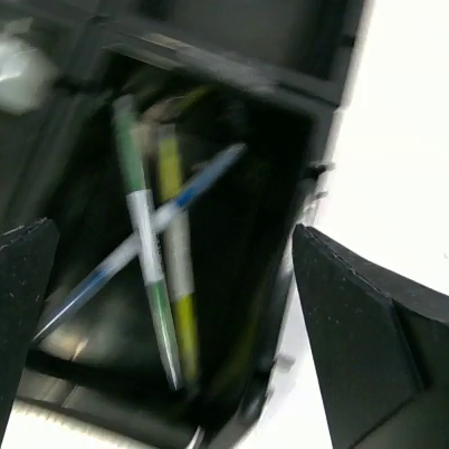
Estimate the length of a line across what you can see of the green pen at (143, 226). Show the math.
Physical size ≈ 15.9 cm
Edge pixels: (121, 97), (172, 387)
Apparent size = √((172 − 121)² + (387 − 97)²) = 294 px
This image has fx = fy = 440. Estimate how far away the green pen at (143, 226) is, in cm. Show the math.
Depth = focal length × physical size ÷ apparent size = 440 × 15.9 ÷ 294 = 23.8 cm
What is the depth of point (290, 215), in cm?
20.0
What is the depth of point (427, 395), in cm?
6.6
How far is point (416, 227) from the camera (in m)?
0.279
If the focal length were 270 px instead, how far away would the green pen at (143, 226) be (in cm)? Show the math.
Depth = focal length × physical size ÷ apparent size = 270 × 15.9 ÷ 294 = 14.6 cm
